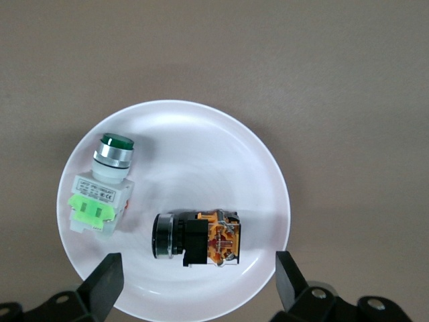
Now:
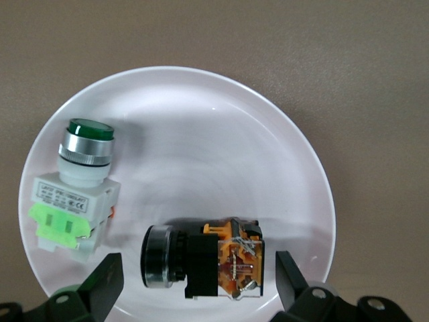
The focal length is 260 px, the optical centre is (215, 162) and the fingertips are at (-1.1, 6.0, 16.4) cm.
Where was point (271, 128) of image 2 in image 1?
[247, 145]
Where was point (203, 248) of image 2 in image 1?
[197, 229]
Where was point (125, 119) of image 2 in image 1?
[141, 134]
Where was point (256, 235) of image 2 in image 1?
[235, 220]
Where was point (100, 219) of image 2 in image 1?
[121, 208]
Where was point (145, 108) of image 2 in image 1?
[156, 127]
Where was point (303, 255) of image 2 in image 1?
[268, 234]
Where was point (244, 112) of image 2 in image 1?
[228, 133]
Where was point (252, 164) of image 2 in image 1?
[233, 170]
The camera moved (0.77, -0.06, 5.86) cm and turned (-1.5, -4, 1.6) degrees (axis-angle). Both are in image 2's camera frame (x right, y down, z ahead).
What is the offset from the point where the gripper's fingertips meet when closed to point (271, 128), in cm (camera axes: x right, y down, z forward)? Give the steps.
Same point in image 1: (247, 145)
Lens distortion: small
Corrected for the turn = (247, 145) rotated by (1.5, 4, -1.6) degrees = (265, 137)
Shift in y = 137 - 128 = 9 px, too small to triangulate
Estimated depth: about 14.4 cm
Right of the camera = (x - centre x) * depth / focal length = (271 - 215) * 14.4 / 260 = 3.1 cm
Down from the camera = (y - centre y) * depth / focal length = (128 - 162) * 14.4 / 260 = -1.9 cm
From the fingertips = (right, down, depth) - fingertips = (3.1, -1.9, 14.4) - (-1.1, 6.0, 16.4) = (4.2, -7.9, -2.0) cm
Between the fingers? no
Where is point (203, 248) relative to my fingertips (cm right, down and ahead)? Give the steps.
Same point in image 1: (197, 229)
Lens distortion: small
Corrected for the turn = (197, 229) rotated by (1.5, 4, -1.6) degrees = (217, 222)
Shift in y = 222 - 248 = -26 px
Pixels from centre = 222 - 162 = 60 px
Depth = (focal length * move down - pixels from centre * move ahead) / shift = (260 * (-0.06) - 60 * 5.86) / (-26) = (-15.6 - 351.6) / (-26) = -367.2 / (-26) = 14.1 cm
Right of the camera = (x - centre x) * depth / focal length = (203 - 215) * 14.1 / 260 = -0.7 cm
Down from the camera = (y - centre y) * depth / focal length = (248 - 162) * 14.1 / 260 = 4.7 cm
From the fingertips = (right, down, depth) - fingertips = (-0.7, 4.7, 14.1) - (-1.1, 6.0, 16.4) = (0.4, -1.3, -2.3) cm
Between the fingers? maybe
